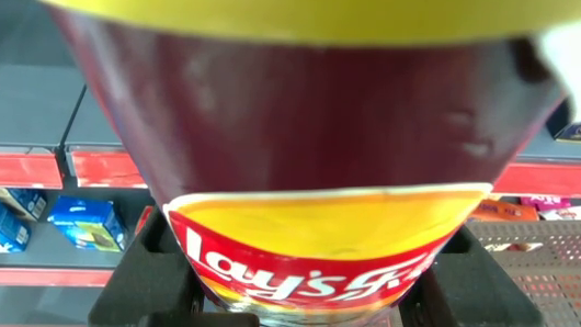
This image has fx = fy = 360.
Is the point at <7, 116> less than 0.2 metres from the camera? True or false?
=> False.
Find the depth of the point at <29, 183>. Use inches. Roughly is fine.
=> About 14 inches.
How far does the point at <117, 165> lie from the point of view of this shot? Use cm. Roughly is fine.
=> About 34 centimetres.
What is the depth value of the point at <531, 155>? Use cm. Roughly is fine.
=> About 38 centimetres.
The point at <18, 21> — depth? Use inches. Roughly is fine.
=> About 17 inches.
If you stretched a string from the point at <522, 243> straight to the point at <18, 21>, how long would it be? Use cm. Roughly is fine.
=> About 68 centimetres.
